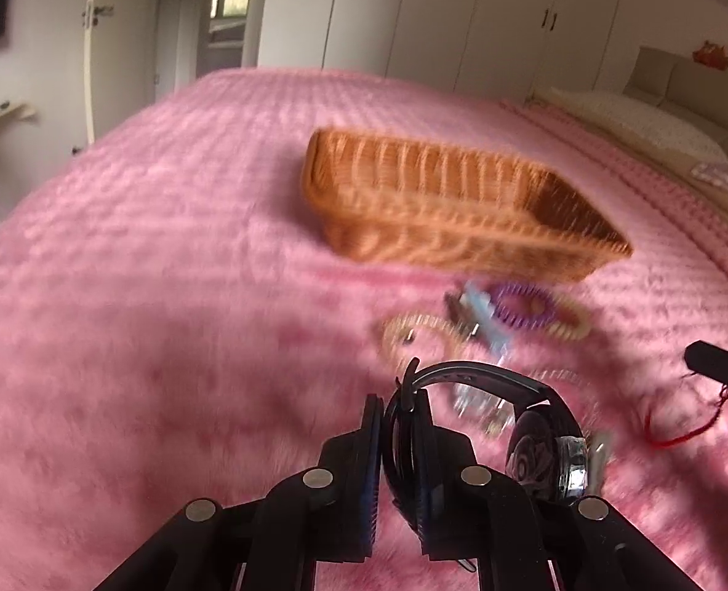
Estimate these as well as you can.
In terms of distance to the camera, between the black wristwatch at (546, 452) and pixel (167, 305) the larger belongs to pixel (167, 305).
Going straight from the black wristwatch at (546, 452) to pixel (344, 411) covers 11.6 centimeters.
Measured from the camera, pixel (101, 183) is 35.3 centimeters away.
